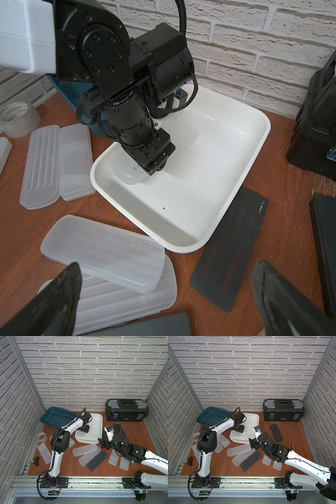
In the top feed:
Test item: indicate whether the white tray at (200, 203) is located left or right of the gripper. From what I can see, right.
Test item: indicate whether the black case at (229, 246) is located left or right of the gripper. From what I can see, right.
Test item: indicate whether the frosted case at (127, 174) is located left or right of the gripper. From what I can see, left.
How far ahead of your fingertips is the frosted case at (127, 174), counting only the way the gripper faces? Roughly 275 mm ahead of the tips.
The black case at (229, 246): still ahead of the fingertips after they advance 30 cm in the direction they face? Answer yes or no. No.
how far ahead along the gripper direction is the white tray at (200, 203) 248 mm along the approach axis.
